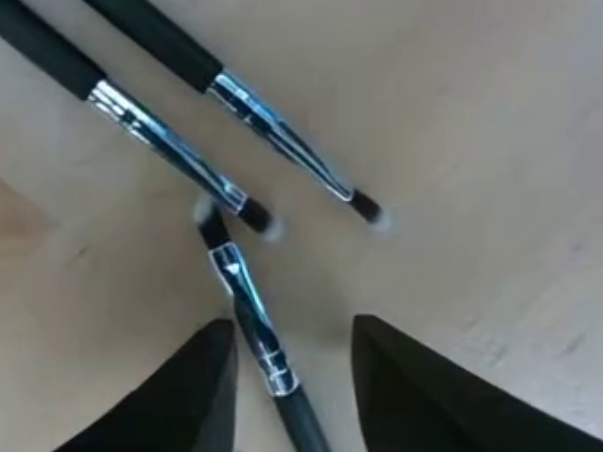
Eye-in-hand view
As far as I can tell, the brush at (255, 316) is 3.8 inches from the camera.
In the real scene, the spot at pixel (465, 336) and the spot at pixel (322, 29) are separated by 2.4 inches, point to point.
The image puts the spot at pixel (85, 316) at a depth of 3.6 inches.
